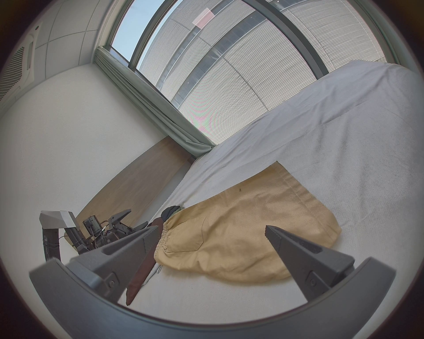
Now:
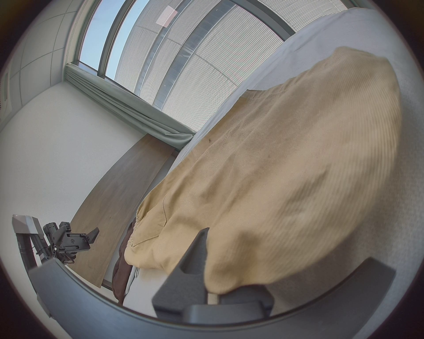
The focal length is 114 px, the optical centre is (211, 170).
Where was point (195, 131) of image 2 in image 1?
[214, 143]
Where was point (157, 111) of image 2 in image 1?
[181, 117]
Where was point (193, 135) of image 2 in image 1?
[211, 148]
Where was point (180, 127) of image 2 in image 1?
[201, 137]
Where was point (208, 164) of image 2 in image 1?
[242, 216]
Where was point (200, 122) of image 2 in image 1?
[219, 134]
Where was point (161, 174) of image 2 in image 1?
[175, 177]
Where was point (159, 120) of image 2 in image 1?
[182, 126]
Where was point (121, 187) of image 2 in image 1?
[138, 184]
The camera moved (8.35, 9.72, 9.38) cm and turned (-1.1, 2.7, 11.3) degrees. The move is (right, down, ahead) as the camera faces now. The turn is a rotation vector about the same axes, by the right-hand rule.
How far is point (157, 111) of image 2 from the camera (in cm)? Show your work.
Match in image 1: (181, 117)
Lens distortion: too large to triangulate
Estimated depth ~ 103.3 cm
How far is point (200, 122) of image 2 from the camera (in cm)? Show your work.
Match in image 1: (219, 134)
Lens distortion: small
Corrected for the turn = (219, 134) rotated by (1.1, -2.7, -11.3) degrees = (206, 131)
Parallax in y = 131 - 122 = 9 px, too small to triangulate
Estimated depth ~ 117.9 cm
